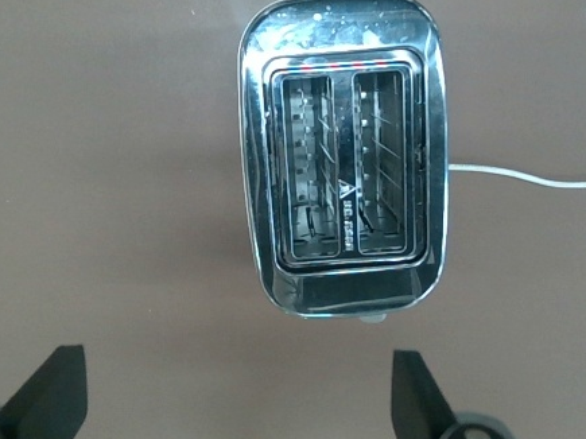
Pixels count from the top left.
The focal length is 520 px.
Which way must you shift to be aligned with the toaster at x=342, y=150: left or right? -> right
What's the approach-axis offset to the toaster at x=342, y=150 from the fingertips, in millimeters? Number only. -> 238
